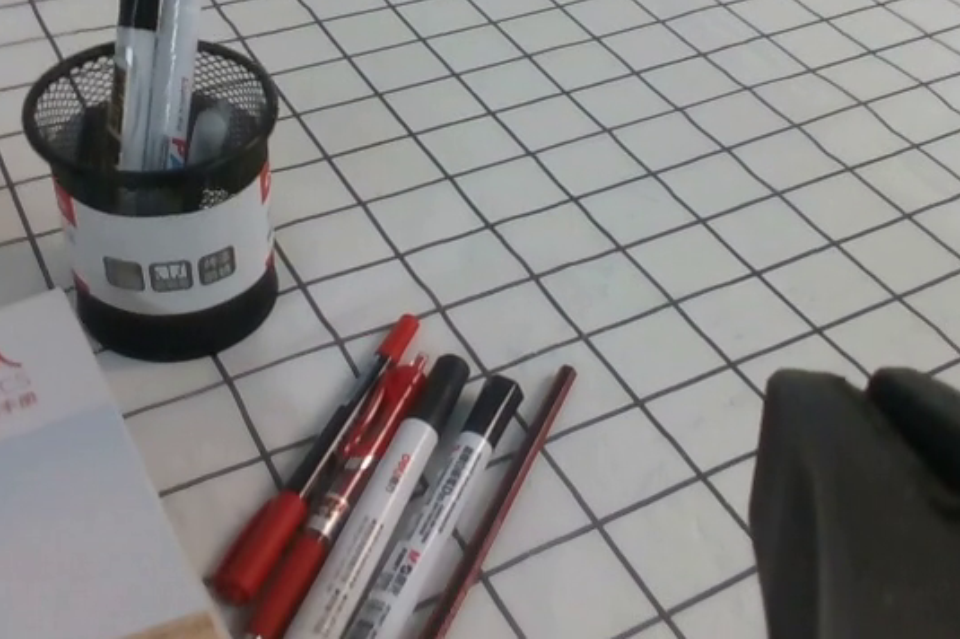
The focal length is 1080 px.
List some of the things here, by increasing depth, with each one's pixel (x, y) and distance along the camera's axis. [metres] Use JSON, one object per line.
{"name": "white marker", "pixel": [325, 612], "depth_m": 0.352}
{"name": "white marker", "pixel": [395, 593], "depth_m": 0.358}
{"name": "red pen", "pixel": [296, 573], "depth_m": 0.362}
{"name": "red pen", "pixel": [253, 555], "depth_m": 0.362}
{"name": "black mesh pen holder", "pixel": [167, 264], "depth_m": 0.405}

